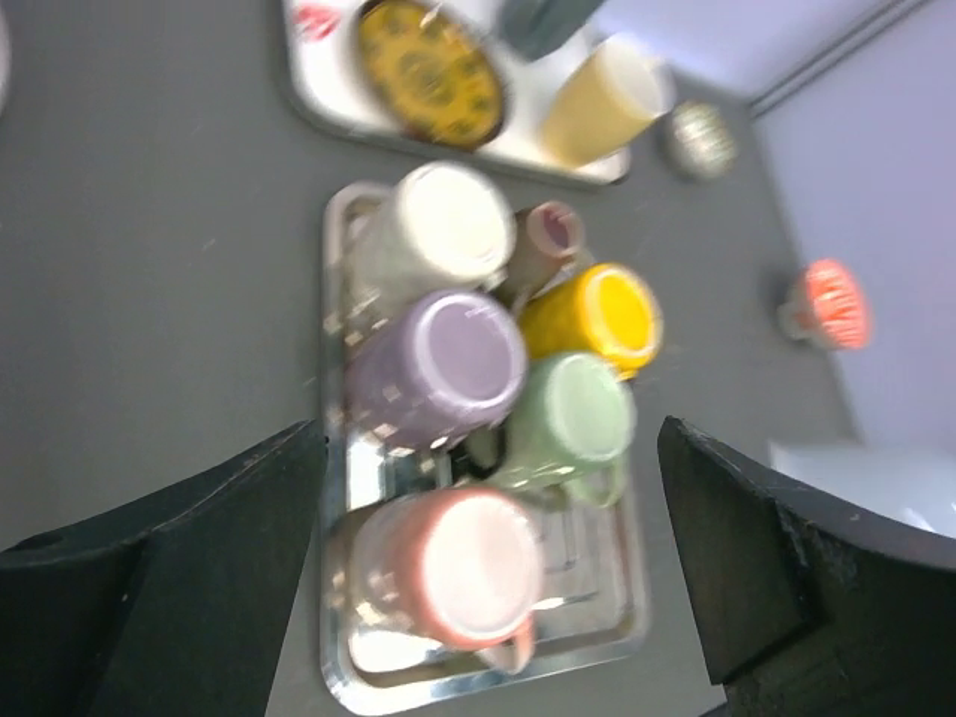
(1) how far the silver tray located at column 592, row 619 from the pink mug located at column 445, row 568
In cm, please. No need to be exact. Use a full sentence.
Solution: Between the silver tray located at column 592, row 619 and the pink mug located at column 445, row 568, the distance is 20 cm.
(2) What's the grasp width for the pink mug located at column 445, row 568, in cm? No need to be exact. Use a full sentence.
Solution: The width across the pink mug located at column 445, row 568 works out to 8 cm.
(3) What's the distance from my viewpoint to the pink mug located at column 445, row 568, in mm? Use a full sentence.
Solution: The pink mug located at column 445, row 568 has a depth from the camera of 291 mm.
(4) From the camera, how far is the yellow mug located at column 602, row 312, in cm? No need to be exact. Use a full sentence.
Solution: The distance between the lens and the yellow mug located at column 602, row 312 is 42 cm.
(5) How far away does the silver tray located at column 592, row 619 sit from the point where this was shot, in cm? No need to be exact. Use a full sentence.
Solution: The depth of the silver tray located at column 592, row 619 is 44 cm.
